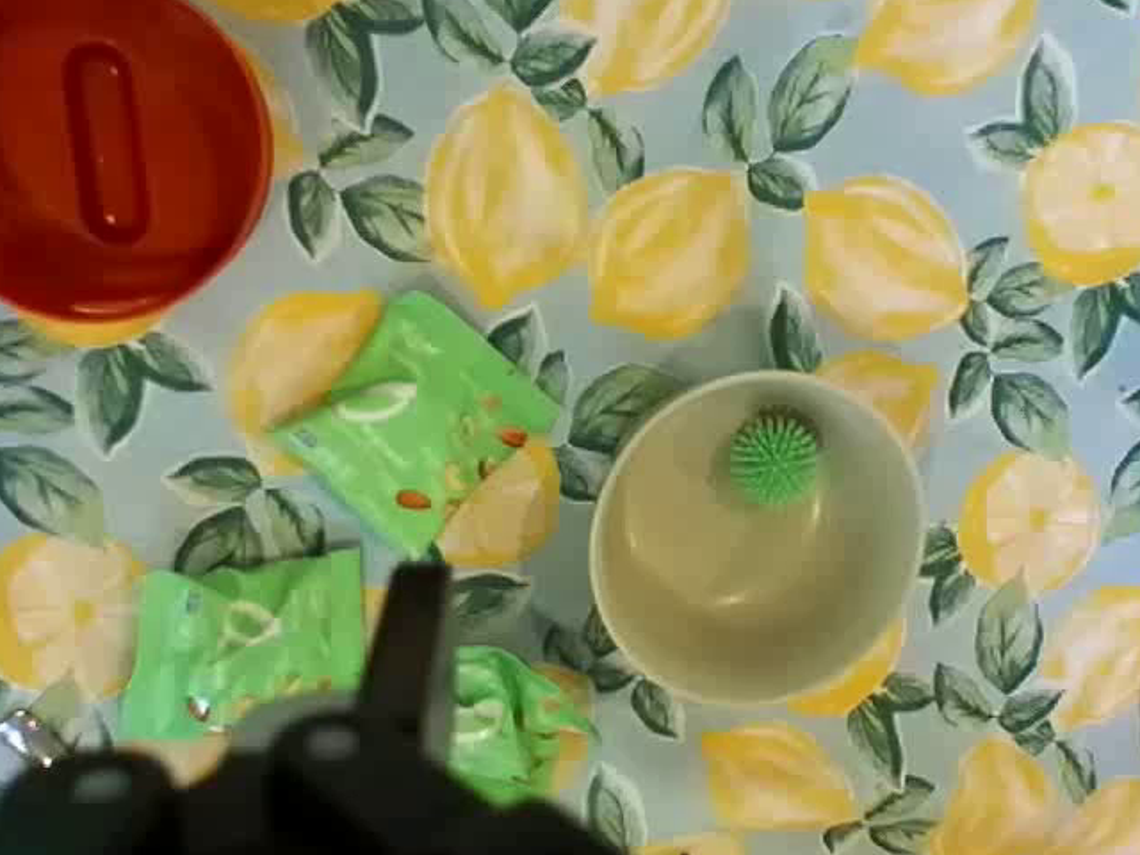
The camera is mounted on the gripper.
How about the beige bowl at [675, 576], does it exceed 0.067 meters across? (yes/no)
yes
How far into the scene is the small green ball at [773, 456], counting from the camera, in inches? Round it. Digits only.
22
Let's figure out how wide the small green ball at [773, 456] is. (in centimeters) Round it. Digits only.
4
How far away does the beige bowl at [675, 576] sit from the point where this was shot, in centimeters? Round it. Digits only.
60
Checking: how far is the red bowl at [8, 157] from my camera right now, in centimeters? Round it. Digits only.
49
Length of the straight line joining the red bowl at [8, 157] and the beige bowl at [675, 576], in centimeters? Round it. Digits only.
33
